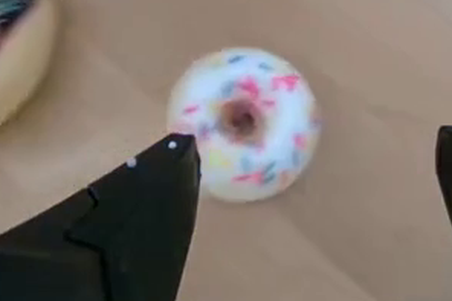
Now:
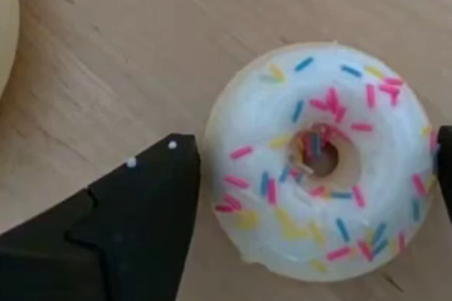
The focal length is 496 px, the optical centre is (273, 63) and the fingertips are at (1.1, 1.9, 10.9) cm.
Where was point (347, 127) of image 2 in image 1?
[259, 102]
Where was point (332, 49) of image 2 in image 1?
[255, 52]
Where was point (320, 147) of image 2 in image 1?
[242, 113]
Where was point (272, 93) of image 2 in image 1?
[213, 76]
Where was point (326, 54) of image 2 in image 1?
[251, 54]
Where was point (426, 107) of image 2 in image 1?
[315, 92]
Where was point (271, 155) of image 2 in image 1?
[207, 115]
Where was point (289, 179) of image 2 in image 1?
[216, 132]
